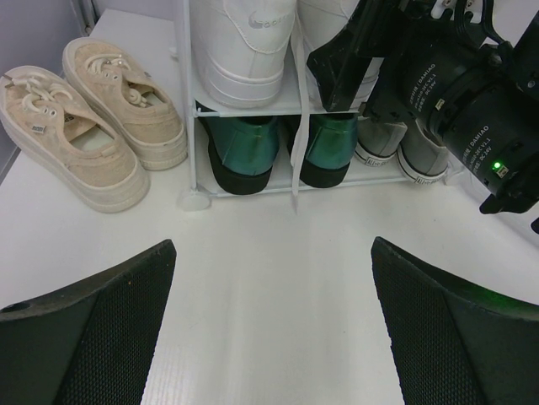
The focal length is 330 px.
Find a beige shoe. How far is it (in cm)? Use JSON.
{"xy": [122, 93], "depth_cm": 40.3}
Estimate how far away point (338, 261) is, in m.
0.42
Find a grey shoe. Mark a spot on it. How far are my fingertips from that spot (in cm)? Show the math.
Where the fingertips would meet: at (270, 246), depth ≈ 14.9 cm
Grey shoe: at (424, 158), depth ≈ 45.7 cm
Ahead = object depth - fingertip depth = 45.7 - 14.9 = 30.8 cm
Right of the fingertips ≈ 21.0 cm
Down from the fingertips ≈ -8.3 cm
Distance = sqrt(ahead^2 + right^2 + down^2) = sqrt(30.8^2 + 21.0^2 + (-8.3)^2) = 38.2 cm
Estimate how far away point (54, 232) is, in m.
0.37
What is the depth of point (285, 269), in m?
0.40
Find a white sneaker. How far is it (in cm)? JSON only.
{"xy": [240, 38], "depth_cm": 25.4}
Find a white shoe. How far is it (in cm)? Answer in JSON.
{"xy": [324, 18], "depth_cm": 27.1}
